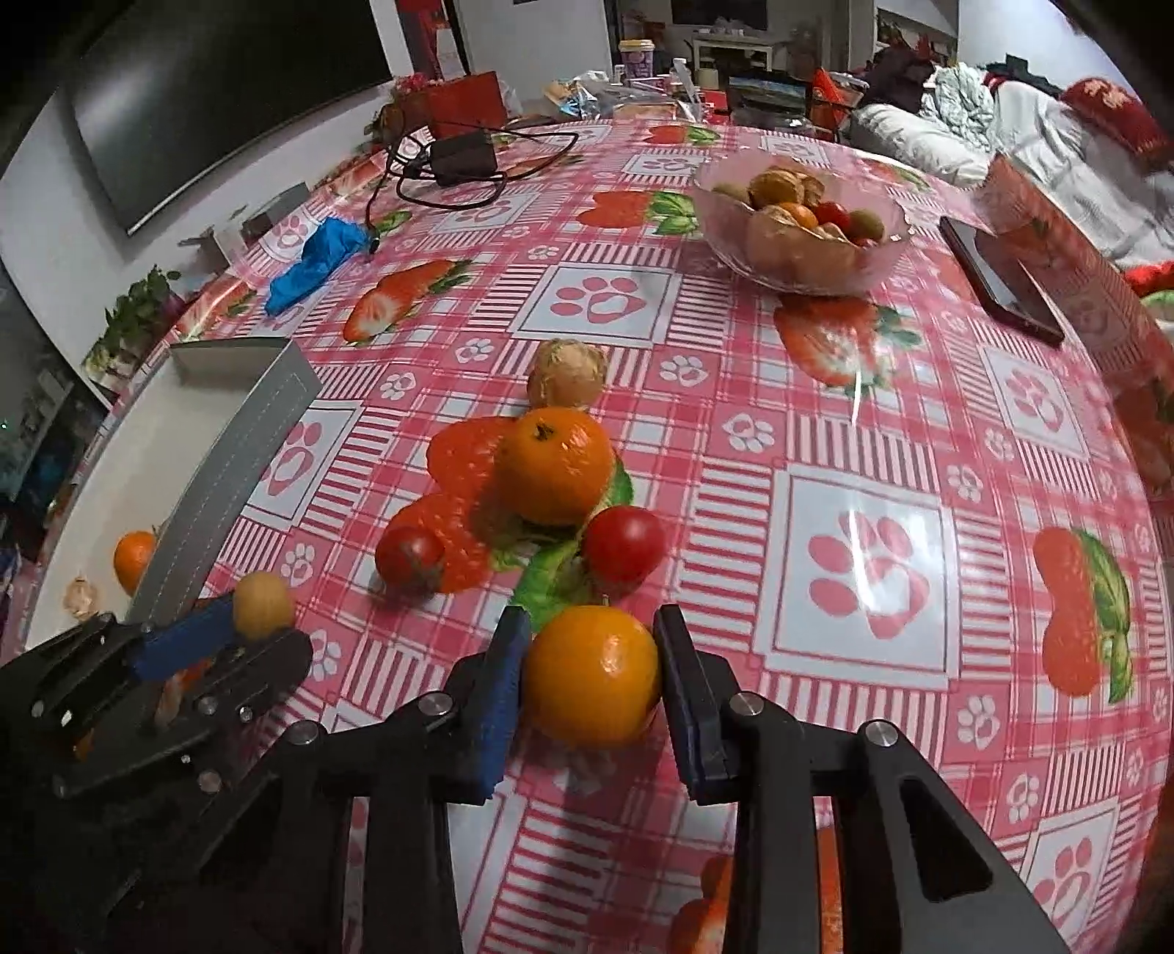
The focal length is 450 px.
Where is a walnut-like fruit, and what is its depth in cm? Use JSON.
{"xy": [569, 373], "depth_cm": 15.5}
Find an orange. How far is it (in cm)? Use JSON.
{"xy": [591, 676], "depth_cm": 9.3}
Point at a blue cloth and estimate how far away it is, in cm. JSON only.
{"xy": [320, 261], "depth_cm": 28.1}
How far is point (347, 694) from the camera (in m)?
0.125
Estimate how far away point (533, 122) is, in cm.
60.1
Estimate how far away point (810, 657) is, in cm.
11.6
